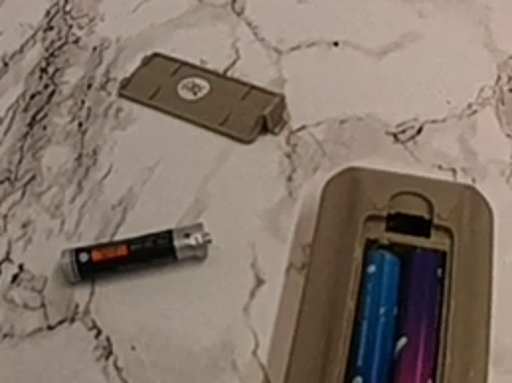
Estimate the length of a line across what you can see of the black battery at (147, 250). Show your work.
True size ≈ 4.2 cm
Edges: (64, 267), (210, 239)
Size in the image = √((210 - 64)² + (267 - 239)²) = 149 px
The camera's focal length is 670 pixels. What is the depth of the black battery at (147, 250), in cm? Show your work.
Distance from the camera = focal length · true size / size in the image = 670 · 4.2 / 149 = 18.9 cm
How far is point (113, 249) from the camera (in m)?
0.184
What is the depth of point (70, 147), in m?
0.218
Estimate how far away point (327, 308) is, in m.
0.161
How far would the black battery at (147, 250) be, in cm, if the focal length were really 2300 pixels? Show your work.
Distance from the camera = focal length · true size / size in the image = 2300 · 4.2 / 149 = 64.8 cm
